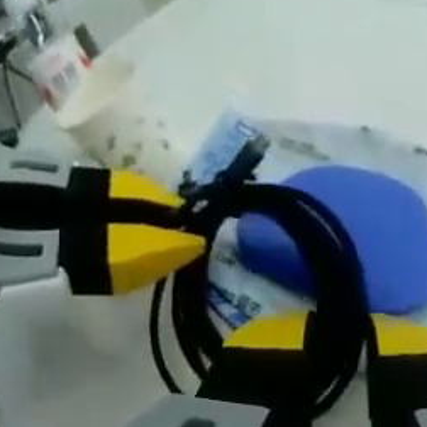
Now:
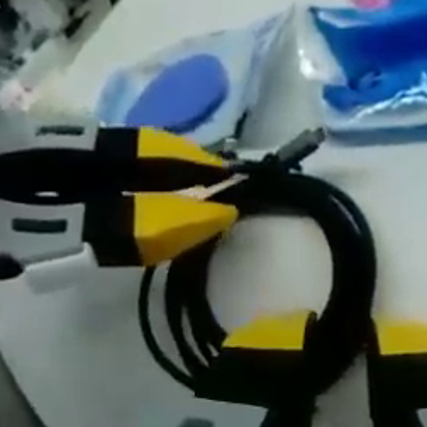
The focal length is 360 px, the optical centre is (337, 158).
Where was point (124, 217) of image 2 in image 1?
moved
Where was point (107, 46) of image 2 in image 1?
[199, 27]
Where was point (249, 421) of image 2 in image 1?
on the gripper
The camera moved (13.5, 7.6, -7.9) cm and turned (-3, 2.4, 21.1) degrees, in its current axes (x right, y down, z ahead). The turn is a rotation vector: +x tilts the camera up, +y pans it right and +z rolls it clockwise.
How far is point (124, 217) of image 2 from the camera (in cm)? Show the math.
Same point in image 1: it moved, so can't triangulate
Depth: about 12.2 cm
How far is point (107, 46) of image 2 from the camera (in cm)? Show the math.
Same point in image 1: (199, 27)
Lens distortion: too large to triangulate
Depth: about 51.5 cm
